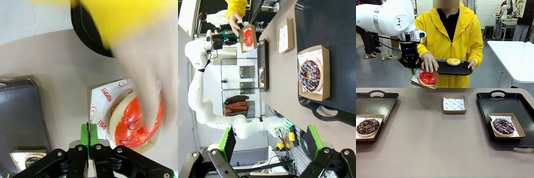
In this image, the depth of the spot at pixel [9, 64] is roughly 0.32m.
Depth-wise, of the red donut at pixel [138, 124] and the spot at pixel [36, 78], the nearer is the red donut at pixel [138, 124].
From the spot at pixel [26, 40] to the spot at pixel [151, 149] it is 0.51m.
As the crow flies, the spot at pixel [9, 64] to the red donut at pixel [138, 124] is 0.34m.
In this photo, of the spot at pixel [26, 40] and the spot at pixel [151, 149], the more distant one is the spot at pixel [151, 149].
